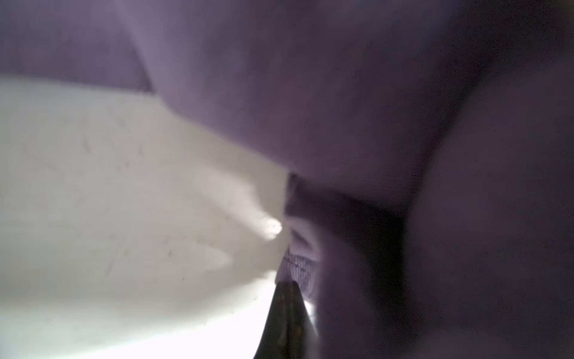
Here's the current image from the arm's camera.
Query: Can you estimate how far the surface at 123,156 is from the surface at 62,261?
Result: The distance is about 4.5 centimetres.
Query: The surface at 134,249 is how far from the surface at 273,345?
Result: I get 6.7 centimetres.
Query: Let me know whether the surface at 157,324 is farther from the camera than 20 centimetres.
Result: no
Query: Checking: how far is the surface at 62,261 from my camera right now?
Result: 7.7 centimetres or so.
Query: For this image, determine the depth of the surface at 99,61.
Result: 6.4 centimetres.
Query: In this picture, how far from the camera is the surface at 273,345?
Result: The camera is 6.1 centimetres from the surface at 273,345.
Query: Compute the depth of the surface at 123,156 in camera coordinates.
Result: Roughly 7.5 centimetres from the viewpoint.
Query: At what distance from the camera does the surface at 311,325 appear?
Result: It's 6.8 centimetres away.
